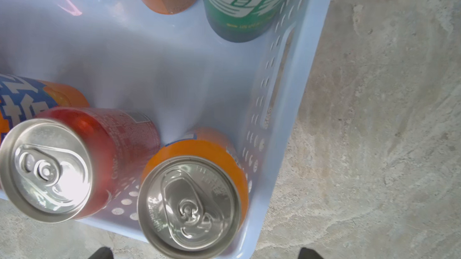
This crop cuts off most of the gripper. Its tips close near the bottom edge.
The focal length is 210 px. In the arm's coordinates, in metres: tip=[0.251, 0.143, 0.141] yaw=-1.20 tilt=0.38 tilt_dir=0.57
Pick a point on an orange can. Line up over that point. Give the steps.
Orange can: pixel (194, 183)
Where the gripper would land: (208, 241)
Offset right in the image: about -0.007 m
Offset up in the image: about 0.027 m
Image right, in the arm's axes = (cos(yaw), sin(yaw)) = (cos(-1.20), sin(-1.20)) = (0.362, -0.932)
Image up, in the arm's axes = (-sin(yaw), cos(yaw)) = (0.932, 0.362)
Move = offset right * image right + offset up * image up = -0.007 * (0.362, -0.932) + 0.027 * (0.932, 0.362) = (0.023, 0.016) m
Goal = tip + move = (0.251, 0.143) + (0.023, 0.016) = (0.274, 0.159) m
Distance to move = sqrt(0.023^2 + 0.016^2) = 0.028 m
Already lined up (within 0.02 m)? 0.028 >= 0.02, so no
